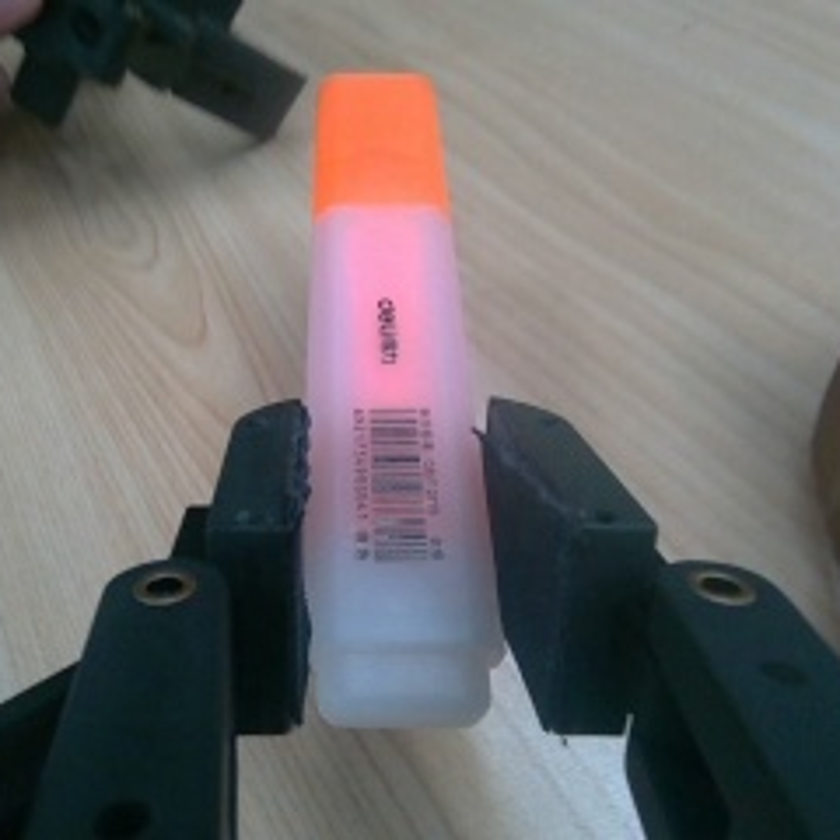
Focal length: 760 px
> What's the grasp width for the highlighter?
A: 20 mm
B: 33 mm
A
